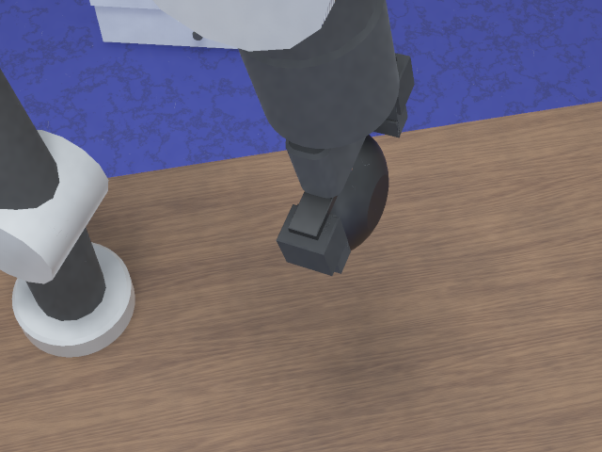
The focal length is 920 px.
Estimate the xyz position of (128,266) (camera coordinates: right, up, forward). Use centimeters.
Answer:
(-18.3, -4.2, 97.3)

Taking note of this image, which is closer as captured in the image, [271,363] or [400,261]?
[271,363]

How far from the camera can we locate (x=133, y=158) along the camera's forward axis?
2158 millimetres

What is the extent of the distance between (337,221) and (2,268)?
406mm

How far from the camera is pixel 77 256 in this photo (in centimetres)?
82.5

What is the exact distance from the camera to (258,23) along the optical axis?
356mm

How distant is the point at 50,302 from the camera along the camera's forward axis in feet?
2.849

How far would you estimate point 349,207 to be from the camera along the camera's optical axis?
556 millimetres

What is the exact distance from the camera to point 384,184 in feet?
1.914

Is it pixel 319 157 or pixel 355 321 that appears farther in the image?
pixel 355 321

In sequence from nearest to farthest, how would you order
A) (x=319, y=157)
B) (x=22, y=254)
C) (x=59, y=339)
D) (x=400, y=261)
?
1. (x=319, y=157)
2. (x=22, y=254)
3. (x=59, y=339)
4. (x=400, y=261)

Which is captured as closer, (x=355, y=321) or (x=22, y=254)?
(x=22, y=254)

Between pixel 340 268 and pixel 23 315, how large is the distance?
0.468m

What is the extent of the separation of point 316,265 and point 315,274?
0.450 m

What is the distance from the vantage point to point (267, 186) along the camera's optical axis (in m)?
1.027

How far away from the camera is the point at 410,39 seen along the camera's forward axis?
236.4 centimetres

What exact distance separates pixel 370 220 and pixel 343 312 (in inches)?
14.97

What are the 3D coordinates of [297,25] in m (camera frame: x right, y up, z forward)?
(-0.001, 0.076, 0.348)

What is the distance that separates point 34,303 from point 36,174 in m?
0.225

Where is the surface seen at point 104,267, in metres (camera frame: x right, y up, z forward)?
(-0.199, -0.042, 0.931)

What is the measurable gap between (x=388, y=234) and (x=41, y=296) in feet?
1.205

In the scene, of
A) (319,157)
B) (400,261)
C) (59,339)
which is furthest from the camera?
(400,261)

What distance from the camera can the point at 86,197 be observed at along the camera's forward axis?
77.9 cm
